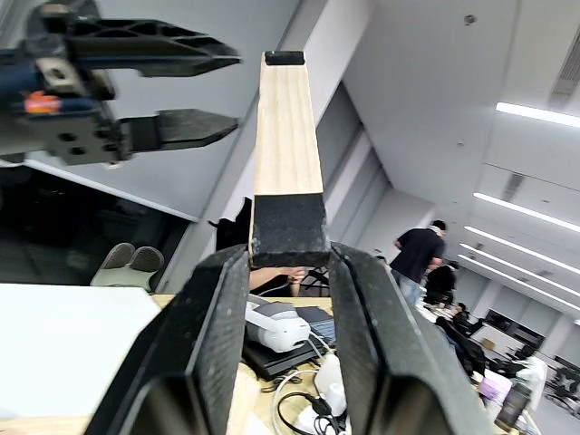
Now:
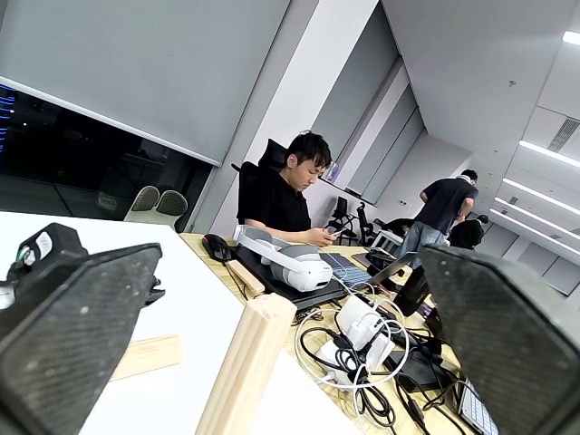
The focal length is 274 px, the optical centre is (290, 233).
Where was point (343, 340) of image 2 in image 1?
[322, 405]
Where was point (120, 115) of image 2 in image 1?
[99, 177]
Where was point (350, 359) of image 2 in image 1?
[329, 426]
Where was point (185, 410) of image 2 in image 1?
out of view
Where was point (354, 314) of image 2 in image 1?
[333, 374]
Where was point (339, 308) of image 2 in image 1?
[318, 368]
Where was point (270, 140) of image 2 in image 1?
[246, 198]
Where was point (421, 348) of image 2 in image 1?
hidden
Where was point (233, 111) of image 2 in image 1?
[211, 171]
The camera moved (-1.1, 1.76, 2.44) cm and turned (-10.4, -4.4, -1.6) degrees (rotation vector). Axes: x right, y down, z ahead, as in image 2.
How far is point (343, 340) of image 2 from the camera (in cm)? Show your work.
Match in image 1: (322, 405)
Lens distortion: small
Corrected for the turn = (322, 405) rotated by (10.4, 4.4, 1.6) degrees = (336, 345)
Shift in x = 336 - 343 = -7 px, too small to triangulate
Estimated depth ≈ 56.5 cm
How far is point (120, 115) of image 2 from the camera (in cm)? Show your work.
Match in image 1: (99, 177)
Lens distortion: small
Corrected for the turn = (99, 177) rotated by (10.4, 4.4, 1.6) degrees = (122, 122)
Shift in y = 122 - 115 = 7 px, too small to triangulate
Estimated depth ≈ 131.1 cm
